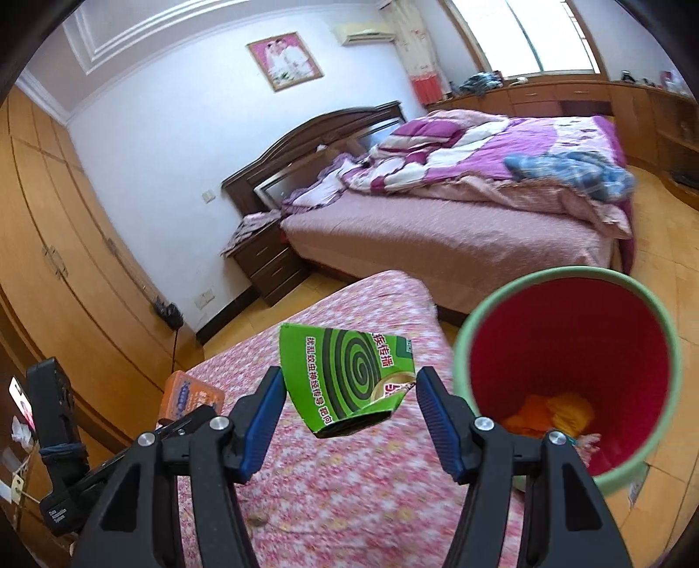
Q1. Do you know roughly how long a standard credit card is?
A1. A standard credit card is about 8.6 centimetres long.

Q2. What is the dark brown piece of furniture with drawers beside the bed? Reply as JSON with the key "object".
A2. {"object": "nightstand"}

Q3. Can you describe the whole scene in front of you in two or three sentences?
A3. I'm holding a crumpled green box between my gripper's fingers, above a surface covered with a pink and white patterned cloth. To the right is a round tub with a red inside and a pale green rim, with some orange items in it. Behind are a bed with purple and white bedding, a dark nightstand and tall wooden wardrobe doors.

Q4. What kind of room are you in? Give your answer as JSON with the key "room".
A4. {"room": "bedroom"}

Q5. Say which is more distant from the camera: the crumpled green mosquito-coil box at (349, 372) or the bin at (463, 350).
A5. The bin

